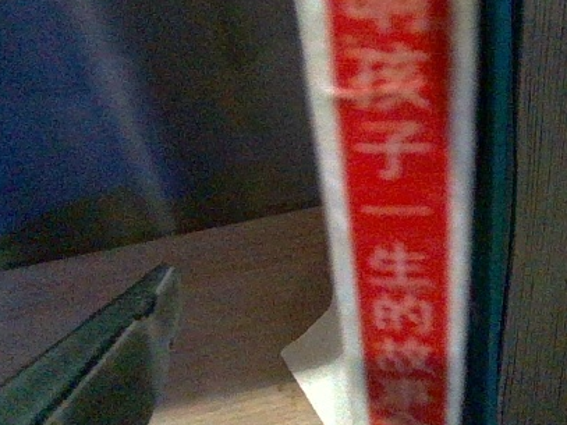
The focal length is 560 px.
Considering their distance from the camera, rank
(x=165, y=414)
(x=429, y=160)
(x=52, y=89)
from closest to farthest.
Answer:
(x=429, y=160)
(x=165, y=414)
(x=52, y=89)

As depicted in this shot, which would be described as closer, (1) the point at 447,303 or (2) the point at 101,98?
(1) the point at 447,303

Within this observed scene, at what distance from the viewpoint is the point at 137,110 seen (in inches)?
16.17

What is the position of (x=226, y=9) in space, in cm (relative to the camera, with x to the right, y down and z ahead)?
(-3.9, -14.0, 37.9)

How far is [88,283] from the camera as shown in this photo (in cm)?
34.7

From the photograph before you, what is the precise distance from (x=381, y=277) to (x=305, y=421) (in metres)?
0.160

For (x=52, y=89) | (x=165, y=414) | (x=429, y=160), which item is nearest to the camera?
(x=429, y=160)

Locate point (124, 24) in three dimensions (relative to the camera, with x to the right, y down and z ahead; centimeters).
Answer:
(-10.5, -12.6, 37.6)

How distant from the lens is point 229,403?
0.813ft

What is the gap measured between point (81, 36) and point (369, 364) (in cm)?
34.7

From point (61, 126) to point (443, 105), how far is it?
1.273ft

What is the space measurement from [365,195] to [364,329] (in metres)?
0.027

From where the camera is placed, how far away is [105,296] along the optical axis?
333mm

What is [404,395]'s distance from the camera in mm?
103

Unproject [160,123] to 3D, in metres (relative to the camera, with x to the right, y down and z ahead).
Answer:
(-0.089, -0.066, 0.419)

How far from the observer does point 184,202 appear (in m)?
0.455

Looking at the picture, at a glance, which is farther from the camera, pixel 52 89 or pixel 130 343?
pixel 52 89

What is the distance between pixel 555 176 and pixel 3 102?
389 millimetres

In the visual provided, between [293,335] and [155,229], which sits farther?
[155,229]

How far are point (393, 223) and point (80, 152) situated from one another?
0.383m

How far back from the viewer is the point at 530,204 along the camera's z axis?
4.25 inches

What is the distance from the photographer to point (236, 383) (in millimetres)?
255

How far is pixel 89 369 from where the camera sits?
77 mm
